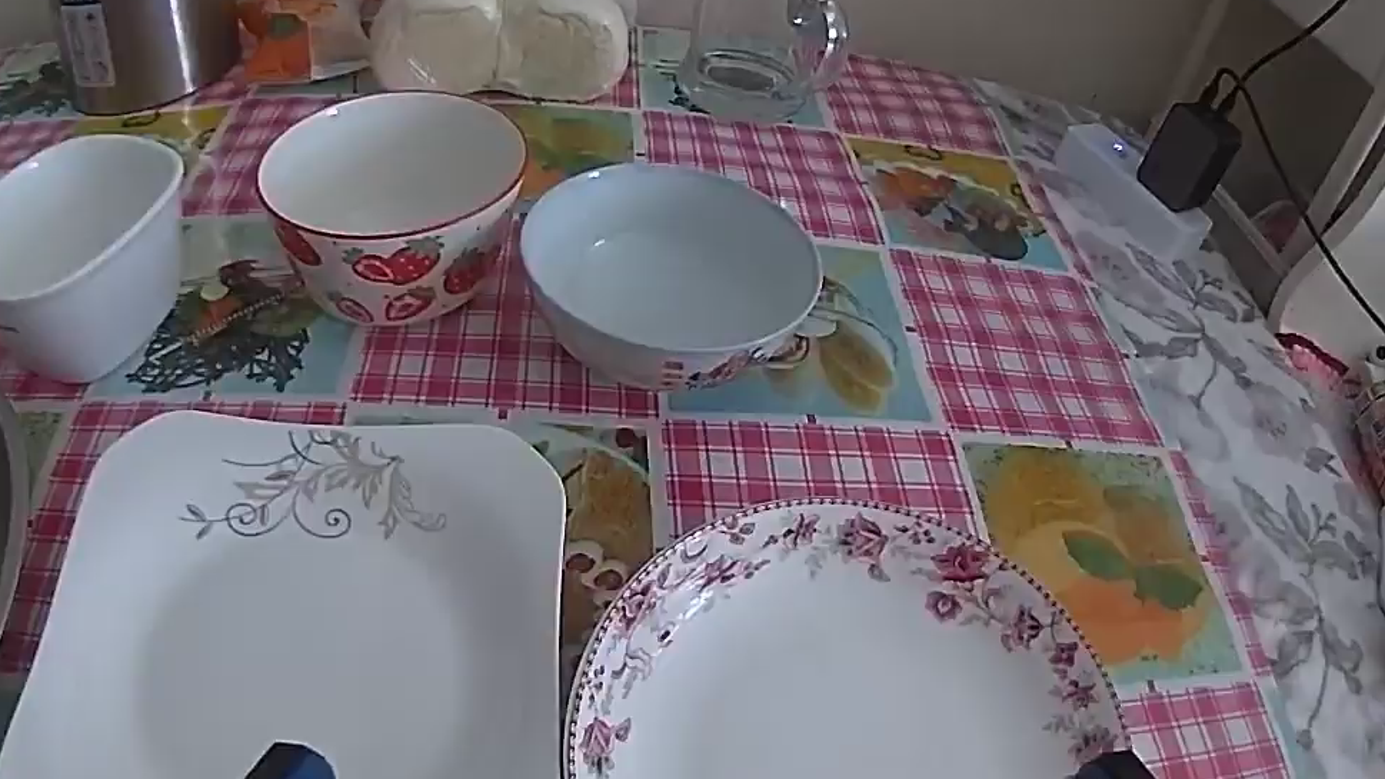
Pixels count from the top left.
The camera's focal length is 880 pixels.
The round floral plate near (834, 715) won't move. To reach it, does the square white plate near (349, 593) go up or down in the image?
down
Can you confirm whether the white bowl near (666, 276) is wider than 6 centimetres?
yes
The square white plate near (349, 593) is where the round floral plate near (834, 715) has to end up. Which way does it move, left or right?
left
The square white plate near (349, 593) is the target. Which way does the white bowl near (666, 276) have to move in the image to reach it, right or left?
left
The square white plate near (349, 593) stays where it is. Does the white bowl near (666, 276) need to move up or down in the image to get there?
down
